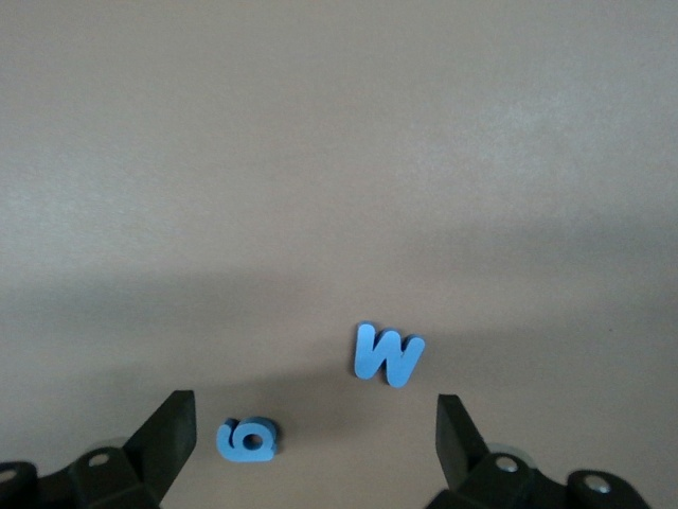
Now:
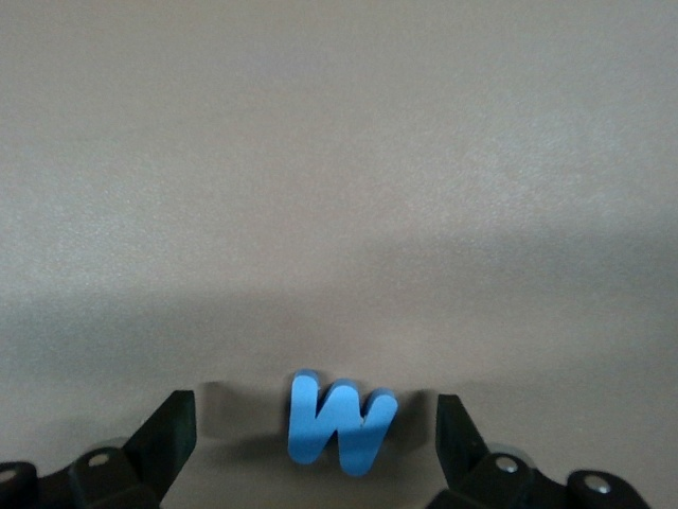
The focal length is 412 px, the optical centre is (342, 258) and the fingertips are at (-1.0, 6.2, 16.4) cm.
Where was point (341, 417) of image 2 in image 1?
[389, 351]
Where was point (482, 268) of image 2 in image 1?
[483, 257]
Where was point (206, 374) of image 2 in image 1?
[283, 325]
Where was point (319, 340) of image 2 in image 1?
[373, 301]
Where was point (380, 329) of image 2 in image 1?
[415, 295]
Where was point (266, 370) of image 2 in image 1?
[338, 320]
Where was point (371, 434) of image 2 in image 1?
[408, 362]
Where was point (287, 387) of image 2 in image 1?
[354, 331]
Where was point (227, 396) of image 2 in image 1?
[312, 334]
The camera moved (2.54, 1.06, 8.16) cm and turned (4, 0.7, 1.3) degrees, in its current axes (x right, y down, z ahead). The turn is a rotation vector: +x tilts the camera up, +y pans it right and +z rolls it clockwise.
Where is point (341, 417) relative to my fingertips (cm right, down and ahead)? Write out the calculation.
Match in image 1: (389, 351)
Lens distortion: small
Without the rotation = (389, 351) rotated by (-4, -0.7, -1.3) degrees = (387, 381)
Disparity in x = 387 - 341 = 46 px
Pixels from centre = 387 - 342 = 45 px
Depth = (focal length × move right - pixels from centre × move ahead) / disparity = (412 × 2.54 - 45 × 8.16) / 46 = (1046.48 - 367.2) / 46 = 679.28 / 46 = 14.8 cm
Right of the camera = (x - centre x) × depth / focal length = (341 - 342) × 14.8 / 412 = 0.0 cm
Down from the camera = (y - centre y) × depth / focal length = (417 - 258) × 14.8 / 412 = 5.7 cm
From the fingertips = (right, down, depth) - fingertips = (0.0, 5.7, 14.8) - (-1.0, 6.2, 16.4) = (1.0, -0.5, -1.6) cm
Would closing now pinch that exact spot? yes
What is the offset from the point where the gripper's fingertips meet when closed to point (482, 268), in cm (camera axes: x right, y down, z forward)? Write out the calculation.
Match in image 1: (483, 257)
Lens distortion: small, but there's too little parallax to triangulate reliably
Estimated depth ≈ 15.4 cm
Right of the camera = (x - centre x) × depth / focal length = (482 - 342) × 15.4 / 412 = 5.2 cm
Down from the camera = (y - centre y) × depth / focal length = (268 - 258) × 15.4 / 412 = 0.4 cm
From the fingertips = (right, down, depth) - fingertips = (5.2, 0.4, 15.4) - (-1.0, 6.2, 16.4) = (6.2, -5.8, -1.0) cm
Would closing now pinch that exact spot? no
